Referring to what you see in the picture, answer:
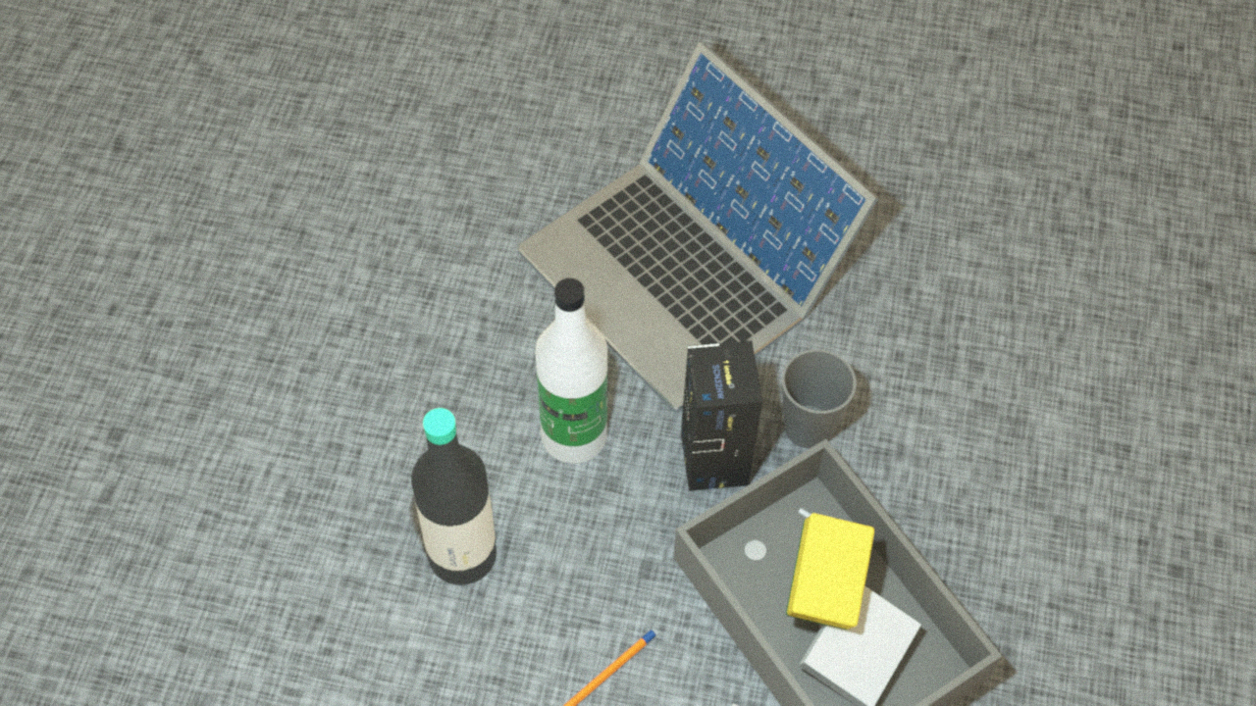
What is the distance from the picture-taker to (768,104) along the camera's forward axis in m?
1.94

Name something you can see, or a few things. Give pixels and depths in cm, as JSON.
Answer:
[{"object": "laptop", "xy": [706, 229], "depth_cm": 204.7}, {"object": "bottle", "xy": [572, 379], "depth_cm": 173.1}]

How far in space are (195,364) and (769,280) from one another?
2.260ft

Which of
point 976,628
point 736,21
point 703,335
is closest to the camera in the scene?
point 976,628

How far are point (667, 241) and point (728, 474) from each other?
1.104 ft

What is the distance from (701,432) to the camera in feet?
5.76

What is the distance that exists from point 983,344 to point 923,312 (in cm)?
8.1

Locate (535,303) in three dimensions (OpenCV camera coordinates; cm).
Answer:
(-11.2, -6.0, 200.2)

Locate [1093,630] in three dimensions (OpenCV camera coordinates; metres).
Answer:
(0.503, 0.301, 1.793)

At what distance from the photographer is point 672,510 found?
1862mm

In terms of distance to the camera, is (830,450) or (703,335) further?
(703,335)

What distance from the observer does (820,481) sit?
1.88 m

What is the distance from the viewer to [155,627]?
1783mm

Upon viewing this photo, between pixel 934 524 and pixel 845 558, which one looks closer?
pixel 845 558

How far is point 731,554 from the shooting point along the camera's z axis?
72.10 inches

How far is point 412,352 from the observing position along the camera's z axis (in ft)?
6.45

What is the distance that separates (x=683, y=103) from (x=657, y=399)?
373 mm

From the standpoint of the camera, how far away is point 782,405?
1933 millimetres
